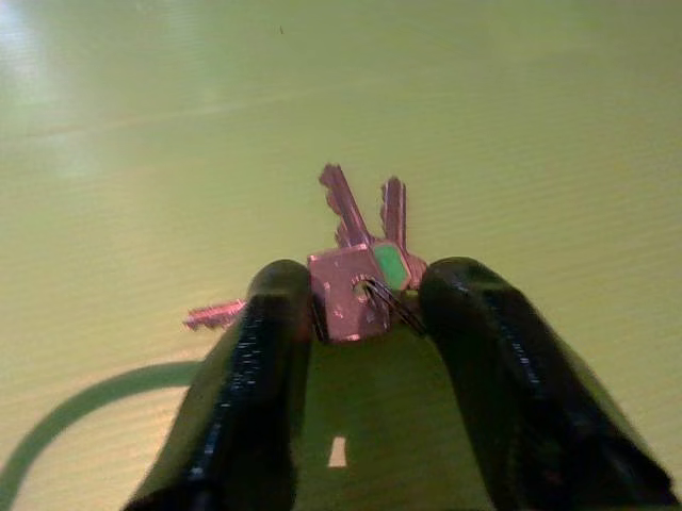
[INFO] the keys seen at (357, 270) z-depth: 11 cm.
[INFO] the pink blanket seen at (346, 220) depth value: No pink blanket in view.
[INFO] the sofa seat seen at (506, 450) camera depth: Not in the image.
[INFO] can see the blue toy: False.
